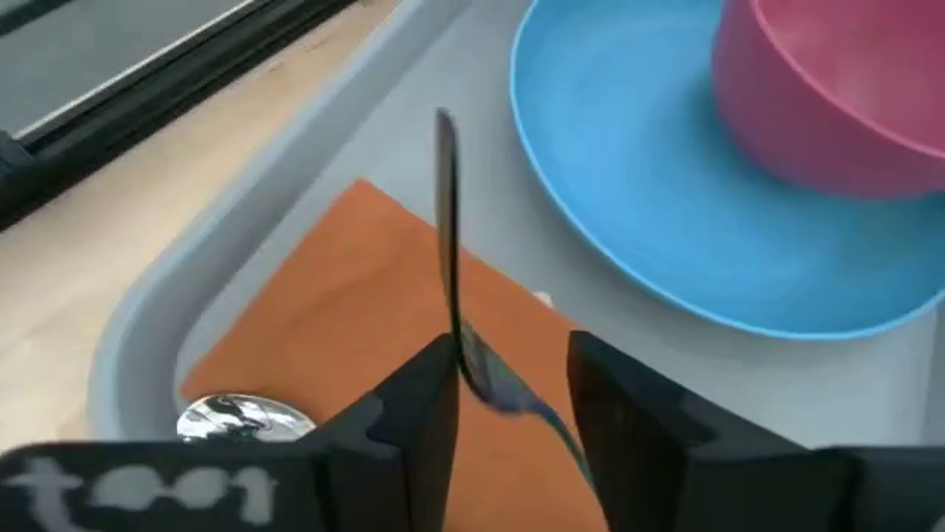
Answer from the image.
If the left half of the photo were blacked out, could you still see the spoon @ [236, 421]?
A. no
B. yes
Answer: A
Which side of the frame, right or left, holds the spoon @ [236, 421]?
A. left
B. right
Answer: A
